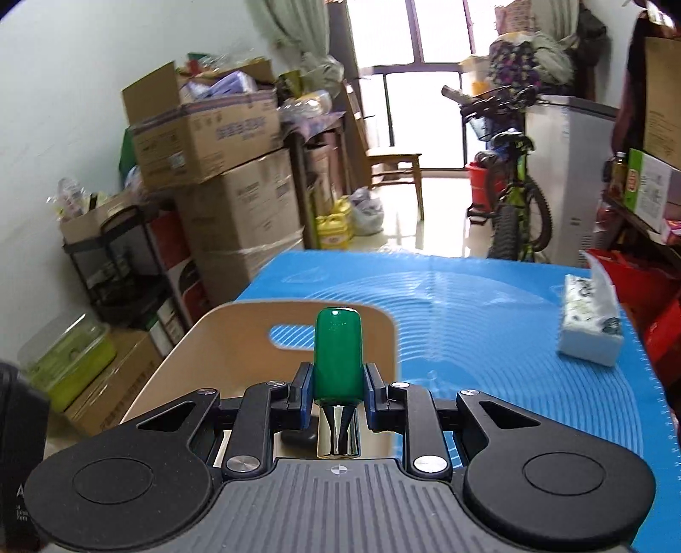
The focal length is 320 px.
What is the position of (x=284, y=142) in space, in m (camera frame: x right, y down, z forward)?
(-0.220, -0.612, 1.115)

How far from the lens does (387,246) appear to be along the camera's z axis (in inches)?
67.16

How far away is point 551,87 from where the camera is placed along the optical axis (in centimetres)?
122.0

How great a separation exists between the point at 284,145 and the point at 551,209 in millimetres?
1284

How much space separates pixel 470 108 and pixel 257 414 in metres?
1.35

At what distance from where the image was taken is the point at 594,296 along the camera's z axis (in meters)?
0.33

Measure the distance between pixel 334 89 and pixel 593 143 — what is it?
1373 millimetres

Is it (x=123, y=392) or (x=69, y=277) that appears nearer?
(x=123, y=392)

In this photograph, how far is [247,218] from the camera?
3.184ft

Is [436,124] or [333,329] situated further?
[436,124]

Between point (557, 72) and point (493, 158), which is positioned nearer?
point (557, 72)

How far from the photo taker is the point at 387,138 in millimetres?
2777

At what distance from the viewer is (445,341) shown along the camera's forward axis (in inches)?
15.94

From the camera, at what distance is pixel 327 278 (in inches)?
22.74

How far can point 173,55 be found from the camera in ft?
3.79

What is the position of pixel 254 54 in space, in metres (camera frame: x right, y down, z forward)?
(-0.493, -1.401, 1.368)

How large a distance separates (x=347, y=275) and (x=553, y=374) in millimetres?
385

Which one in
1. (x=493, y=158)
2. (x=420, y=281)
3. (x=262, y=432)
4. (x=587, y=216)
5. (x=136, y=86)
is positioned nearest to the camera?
(x=262, y=432)

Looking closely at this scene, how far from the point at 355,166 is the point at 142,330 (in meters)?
1.58

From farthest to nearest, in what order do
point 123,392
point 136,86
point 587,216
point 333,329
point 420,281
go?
point 587,216
point 123,392
point 136,86
point 420,281
point 333,329

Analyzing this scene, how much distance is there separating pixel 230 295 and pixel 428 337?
34.55 inches

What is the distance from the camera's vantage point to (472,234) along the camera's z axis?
69.09 inches

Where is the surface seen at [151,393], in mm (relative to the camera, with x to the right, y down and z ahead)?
(-165, 81, 234)
